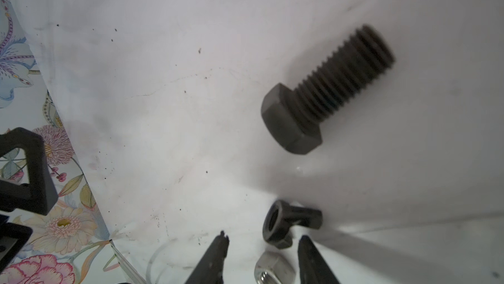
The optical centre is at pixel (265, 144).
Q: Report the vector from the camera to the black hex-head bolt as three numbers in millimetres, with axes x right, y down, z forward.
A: (19, -12, 58)
